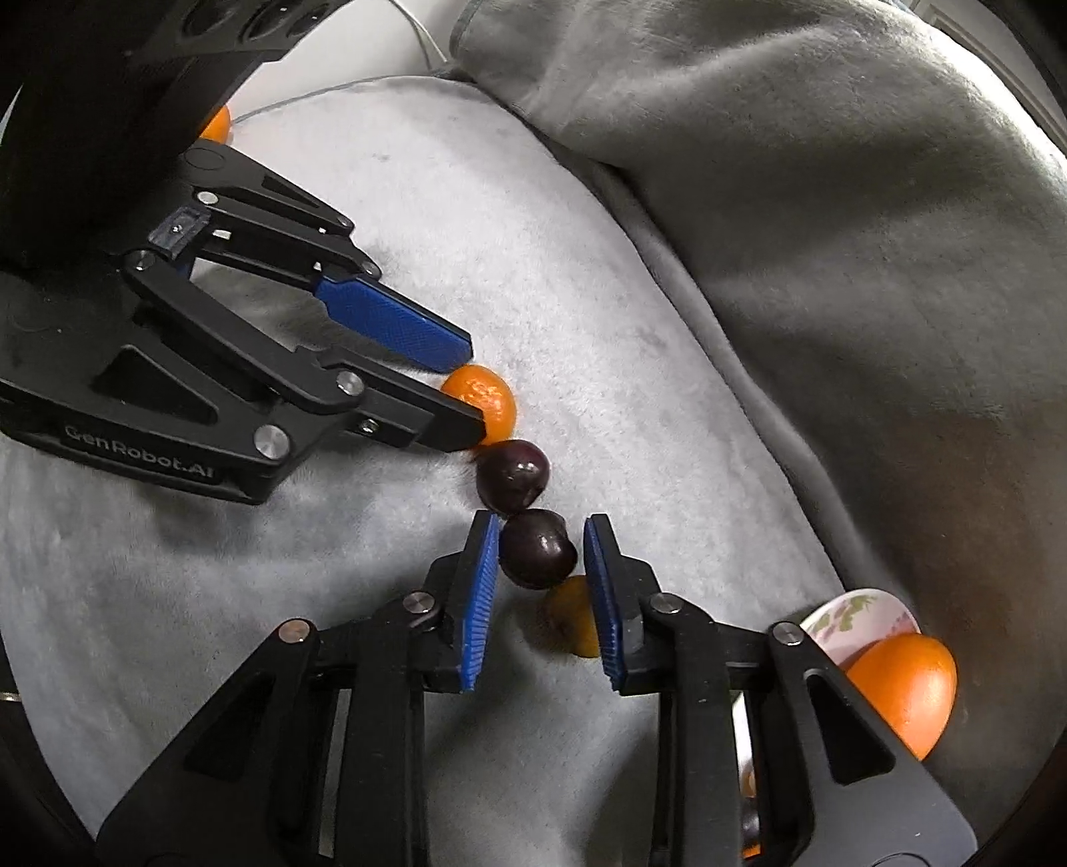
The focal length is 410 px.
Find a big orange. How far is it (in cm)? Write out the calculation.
Pixel: (472, 383)
Edges: (460, 367), (510, 437)
Span in the image = sqrt((510 - 460)^2 + (437 - 367)^2) = 86 px
Actual span: about 2.9 cm
Distance from the camera = focal length * actual span / span in the image = 410 * 2.9 / 86 = 13.8 cm
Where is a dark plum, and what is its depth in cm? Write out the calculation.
Pixel: (539, 555)
Edges: (538, 509), (538, 589)
Span in the image = 589 - 509 = 80 px
Actual span: about 2.4 cm
Distance from the camera = focal length * actual span / span in the image = 410 * 2.4 / 80 = 12.3 cm
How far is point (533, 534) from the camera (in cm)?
11.7
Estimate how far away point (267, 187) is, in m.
0.10
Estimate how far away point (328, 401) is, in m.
0.08
